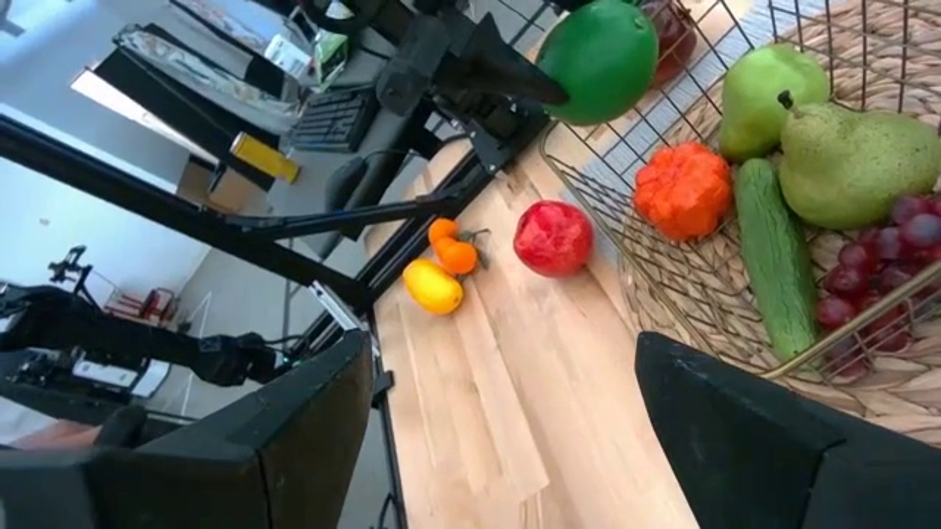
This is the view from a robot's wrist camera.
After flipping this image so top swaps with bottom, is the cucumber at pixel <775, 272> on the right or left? right
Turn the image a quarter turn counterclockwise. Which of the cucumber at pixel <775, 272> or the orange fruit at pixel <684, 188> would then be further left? the orange fruit
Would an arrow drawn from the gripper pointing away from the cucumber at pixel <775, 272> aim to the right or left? left
